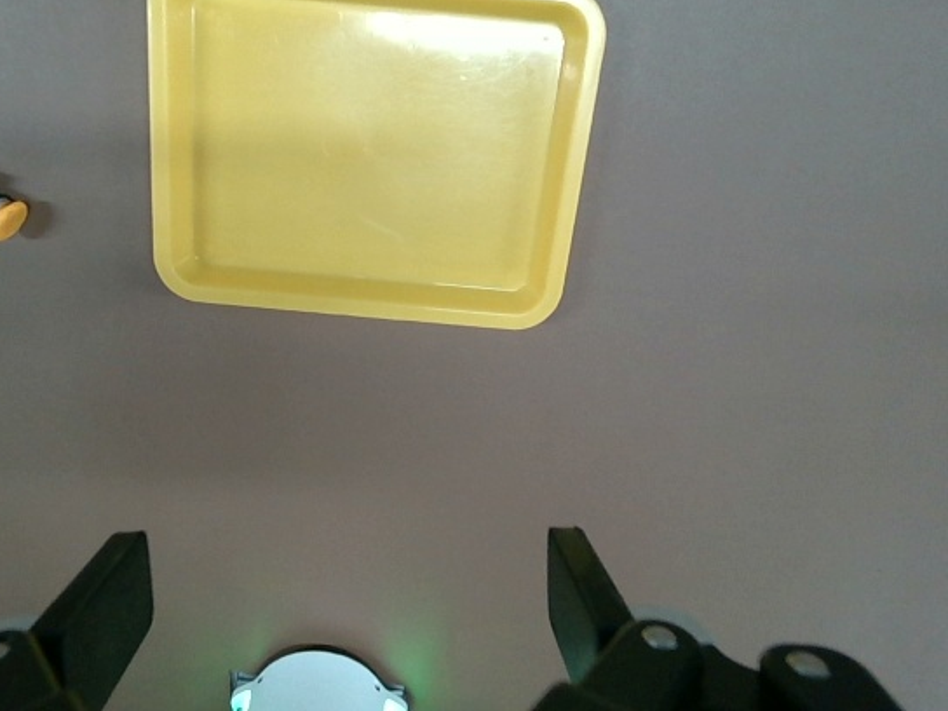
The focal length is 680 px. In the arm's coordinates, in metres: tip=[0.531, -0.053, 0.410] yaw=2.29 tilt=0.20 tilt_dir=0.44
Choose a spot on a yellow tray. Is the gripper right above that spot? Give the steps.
Yellow tray: at (368, 131)
Spot straight below the gripper: (403, 215)
Error right in the image ≈ -0.027 m
Error up in the image ≈ 0.068 m
Image right, in the arm's axes = (cos(yaw), sin(yaw)) = (cos(2.29), sin(2.29)) = (-0.659, 0.752)
Image up, in the arm's axes = (-sin(yaw), cos(yaw)) = (-0.752, -0.659)
Move = error right × image right + error up × image up = -0.027 × (-0.659, 0.752) + 0.068 × (-0.752, -0.659) = (-0.033, -0.065) m
New position = tip + move = (0.531, -0.053) + (-0.033, -0.065) = (0.498, -0.118) m
Length of the move = √((-0.033)² + (-0.065)²) = 0.073 m
Lined up (within 0.02 m)? 0.073 ≥ 0.02, so no
